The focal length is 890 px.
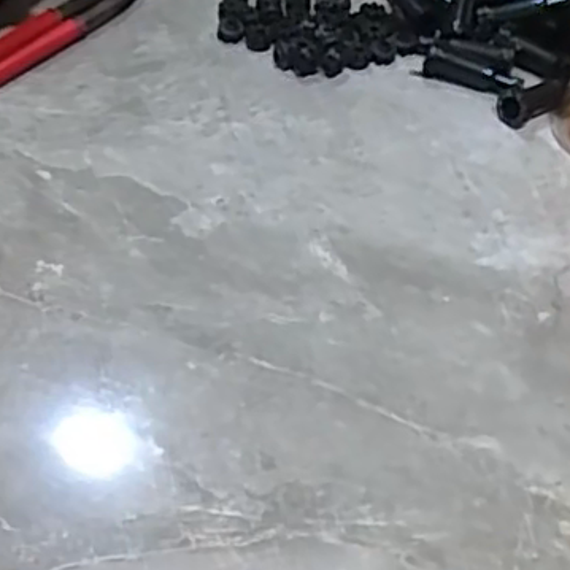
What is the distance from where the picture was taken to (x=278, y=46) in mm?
628

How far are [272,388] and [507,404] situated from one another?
0.117 meters

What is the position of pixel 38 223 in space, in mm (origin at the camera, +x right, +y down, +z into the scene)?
(-144, -36, 511)

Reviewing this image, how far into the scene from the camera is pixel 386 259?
0.514 meters

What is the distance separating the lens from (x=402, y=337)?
18.90 inches

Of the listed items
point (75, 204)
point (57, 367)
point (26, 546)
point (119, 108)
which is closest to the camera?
point (26, 546)

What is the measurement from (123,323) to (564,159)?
0.997ft

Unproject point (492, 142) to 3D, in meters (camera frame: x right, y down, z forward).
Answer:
(0.133, -0.092, 0.590)

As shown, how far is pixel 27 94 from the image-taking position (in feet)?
1.925

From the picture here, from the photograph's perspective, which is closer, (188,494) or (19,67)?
(188,494)

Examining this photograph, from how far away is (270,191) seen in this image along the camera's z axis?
0.543m

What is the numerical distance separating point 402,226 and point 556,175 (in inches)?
4.50

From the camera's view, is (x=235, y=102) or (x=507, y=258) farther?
(x=235, y=102)

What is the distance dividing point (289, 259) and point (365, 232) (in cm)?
4.9

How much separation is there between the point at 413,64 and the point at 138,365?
31.3 centimetres

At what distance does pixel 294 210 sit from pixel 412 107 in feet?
0.430

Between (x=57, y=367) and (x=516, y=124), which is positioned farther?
(x=516, y=124)

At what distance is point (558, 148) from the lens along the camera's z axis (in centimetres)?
59.3

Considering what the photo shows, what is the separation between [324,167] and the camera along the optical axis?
1.838ft

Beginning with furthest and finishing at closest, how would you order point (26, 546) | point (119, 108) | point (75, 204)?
point (119, 108) → point (75, 204) → point (26, 546)

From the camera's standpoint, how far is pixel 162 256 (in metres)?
0.506

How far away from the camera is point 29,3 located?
63.1 cm

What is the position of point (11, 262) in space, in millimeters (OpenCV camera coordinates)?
(-154, -13, 492)
